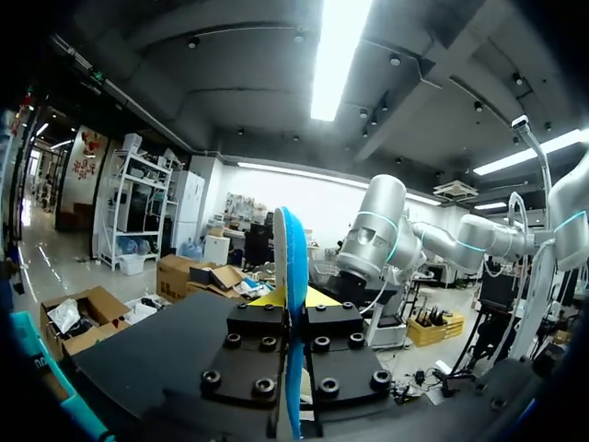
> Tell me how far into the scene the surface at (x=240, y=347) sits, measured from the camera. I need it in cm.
The surface at (x=240, y=347) sits about 6.2 centimetres away.
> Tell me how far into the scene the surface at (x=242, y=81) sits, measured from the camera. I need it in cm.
The surface at (x=242, y=81) sits about 271.2 centimetres away.
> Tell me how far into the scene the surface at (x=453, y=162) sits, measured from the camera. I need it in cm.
The surface at (x=453, y=162) sits about 370.0 centimetres away.
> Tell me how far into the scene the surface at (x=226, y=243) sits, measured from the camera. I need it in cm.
The surface at (x=226, y=243) sits about 398.4 centimetres away.
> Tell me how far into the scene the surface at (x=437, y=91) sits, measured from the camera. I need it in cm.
The surface at (x=437, y=91) sits about 193.7 centimetres away.
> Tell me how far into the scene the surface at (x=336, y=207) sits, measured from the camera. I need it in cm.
The surface at (x=336, y=207) sits about 505.9 centimetres away.
